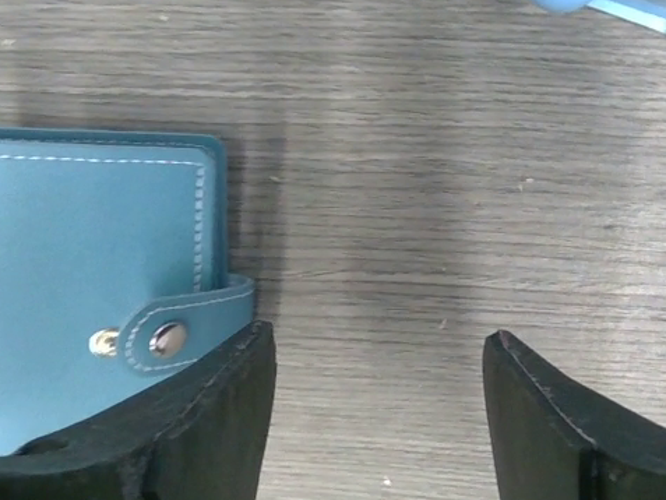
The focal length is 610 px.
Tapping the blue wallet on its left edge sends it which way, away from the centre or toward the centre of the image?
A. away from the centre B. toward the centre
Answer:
B
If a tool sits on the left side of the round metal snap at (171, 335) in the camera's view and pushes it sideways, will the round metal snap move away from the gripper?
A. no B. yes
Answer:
A
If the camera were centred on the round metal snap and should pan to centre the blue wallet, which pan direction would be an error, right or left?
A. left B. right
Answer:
B
